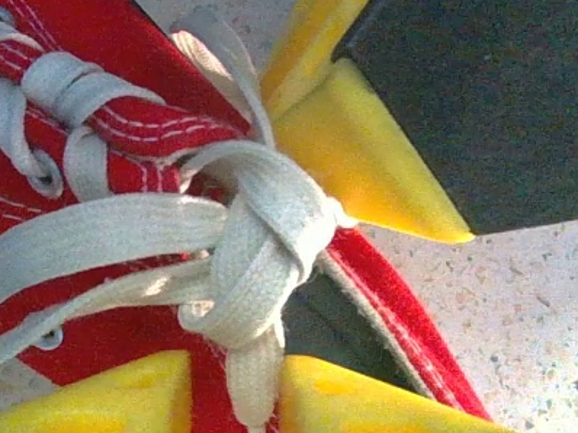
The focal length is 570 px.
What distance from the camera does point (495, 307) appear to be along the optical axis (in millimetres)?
193

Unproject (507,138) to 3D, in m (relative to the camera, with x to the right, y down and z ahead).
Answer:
(0.030, -0.011, 0.081)

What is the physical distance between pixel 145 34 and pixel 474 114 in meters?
0.079

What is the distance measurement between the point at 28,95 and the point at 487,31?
72 millimetres

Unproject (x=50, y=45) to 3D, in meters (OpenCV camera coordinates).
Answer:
(-0.050, -0.036, 0.112)

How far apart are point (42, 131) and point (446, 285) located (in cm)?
13.7

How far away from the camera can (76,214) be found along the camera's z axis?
81 mm

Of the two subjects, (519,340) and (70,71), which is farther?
(519,340)

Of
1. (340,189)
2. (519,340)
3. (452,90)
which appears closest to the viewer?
(452,90)

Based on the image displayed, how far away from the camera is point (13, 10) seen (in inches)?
4.38

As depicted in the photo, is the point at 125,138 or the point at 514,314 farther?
the point at 514,314

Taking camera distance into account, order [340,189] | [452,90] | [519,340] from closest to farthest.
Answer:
[452,90] → [340,189] → [519,340]

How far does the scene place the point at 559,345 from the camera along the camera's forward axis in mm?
200

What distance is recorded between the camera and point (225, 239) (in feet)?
0.278

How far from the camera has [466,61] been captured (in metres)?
0.074

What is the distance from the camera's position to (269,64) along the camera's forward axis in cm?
12.2

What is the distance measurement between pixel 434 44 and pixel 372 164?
0.021 m

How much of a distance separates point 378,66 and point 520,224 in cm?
3.4

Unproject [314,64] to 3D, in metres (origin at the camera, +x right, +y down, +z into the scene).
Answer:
(0.004, -0.024, 0.088)

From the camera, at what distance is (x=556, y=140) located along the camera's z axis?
0.262 ft

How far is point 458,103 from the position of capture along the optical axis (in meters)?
0.078
